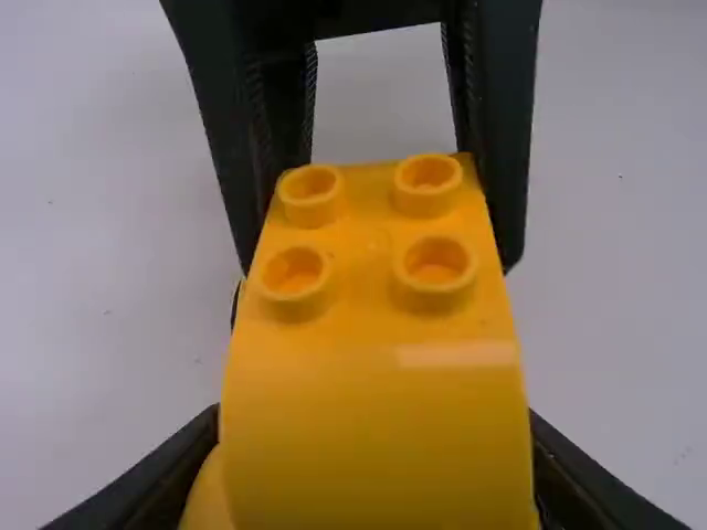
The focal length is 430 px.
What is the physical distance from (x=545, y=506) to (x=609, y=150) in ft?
0.520

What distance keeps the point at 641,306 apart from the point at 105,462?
0.151 m

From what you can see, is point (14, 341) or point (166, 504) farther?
point (14, 341)

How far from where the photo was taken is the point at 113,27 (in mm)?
274

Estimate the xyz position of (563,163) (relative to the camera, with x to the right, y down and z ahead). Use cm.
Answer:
(7.8, -4.1, 16.7)

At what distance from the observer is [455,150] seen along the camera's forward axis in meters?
0.176

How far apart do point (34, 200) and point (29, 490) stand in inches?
4.59

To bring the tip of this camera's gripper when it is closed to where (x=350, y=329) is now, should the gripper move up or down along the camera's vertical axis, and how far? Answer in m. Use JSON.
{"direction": "up", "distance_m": 0.027}

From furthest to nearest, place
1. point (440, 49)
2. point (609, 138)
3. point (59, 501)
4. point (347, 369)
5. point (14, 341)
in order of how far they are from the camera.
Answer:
point (440, 49) > point (609, 138) > point (14, 341) > point (59, 501) > point (347, 369)

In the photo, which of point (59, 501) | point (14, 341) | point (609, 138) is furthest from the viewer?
point (609, 138)

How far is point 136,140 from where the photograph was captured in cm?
19.2

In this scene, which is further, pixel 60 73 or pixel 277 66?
pixel 60 73

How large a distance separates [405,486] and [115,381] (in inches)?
4.05

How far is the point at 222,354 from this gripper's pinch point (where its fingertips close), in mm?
50

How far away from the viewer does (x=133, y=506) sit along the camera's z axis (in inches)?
2.11

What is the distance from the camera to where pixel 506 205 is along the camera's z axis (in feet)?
0.220

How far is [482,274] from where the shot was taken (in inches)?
2.19

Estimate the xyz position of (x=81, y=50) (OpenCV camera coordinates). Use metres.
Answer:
(-0.168, -0.131, 0.255)

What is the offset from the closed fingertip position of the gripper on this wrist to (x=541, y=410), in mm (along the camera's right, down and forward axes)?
(45, 1, 14)

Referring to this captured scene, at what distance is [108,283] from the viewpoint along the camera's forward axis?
0.141m

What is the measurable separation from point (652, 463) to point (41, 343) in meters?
0.168

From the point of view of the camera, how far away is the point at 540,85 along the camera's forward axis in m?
0.203

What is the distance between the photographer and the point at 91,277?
5.64 inches

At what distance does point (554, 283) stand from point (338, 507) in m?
0.107

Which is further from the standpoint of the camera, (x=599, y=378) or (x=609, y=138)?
(x=609, y=138)

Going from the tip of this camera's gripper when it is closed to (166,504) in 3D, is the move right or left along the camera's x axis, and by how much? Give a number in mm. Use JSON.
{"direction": "left", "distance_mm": 27}

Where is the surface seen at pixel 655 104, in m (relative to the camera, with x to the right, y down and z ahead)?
(0.130, -0.073, 0.189)
